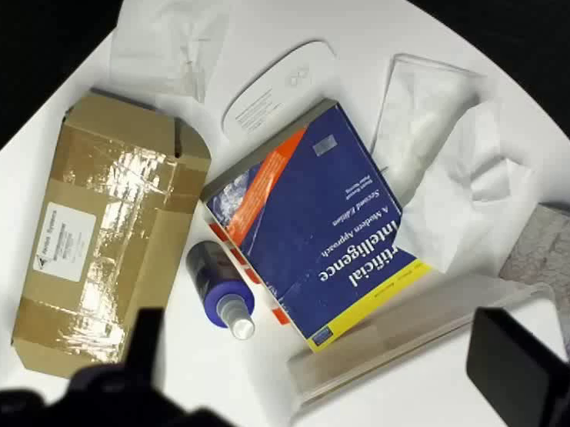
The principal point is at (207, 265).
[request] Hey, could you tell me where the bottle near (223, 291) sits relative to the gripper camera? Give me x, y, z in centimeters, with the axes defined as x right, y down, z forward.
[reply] [1.4, 2.6, 54.4]
